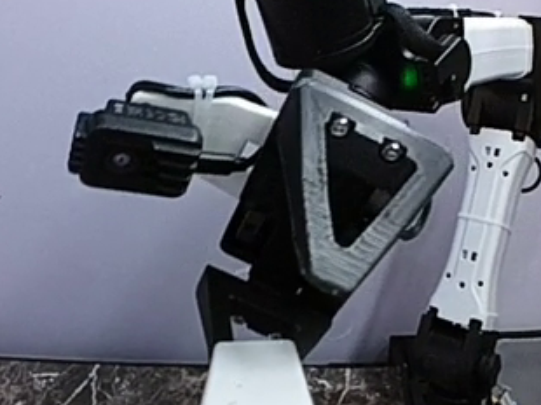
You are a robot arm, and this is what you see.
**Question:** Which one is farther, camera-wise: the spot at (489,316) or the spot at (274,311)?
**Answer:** the spot at (489,316)

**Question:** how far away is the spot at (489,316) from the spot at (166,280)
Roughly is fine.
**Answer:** 45 cm

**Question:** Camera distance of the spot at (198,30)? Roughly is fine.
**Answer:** 72 cm

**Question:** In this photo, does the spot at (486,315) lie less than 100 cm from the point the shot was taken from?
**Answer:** yes

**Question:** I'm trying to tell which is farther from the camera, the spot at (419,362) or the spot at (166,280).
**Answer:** the spot at (166,280)

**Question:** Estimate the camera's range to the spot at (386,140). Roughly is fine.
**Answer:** 21 cm

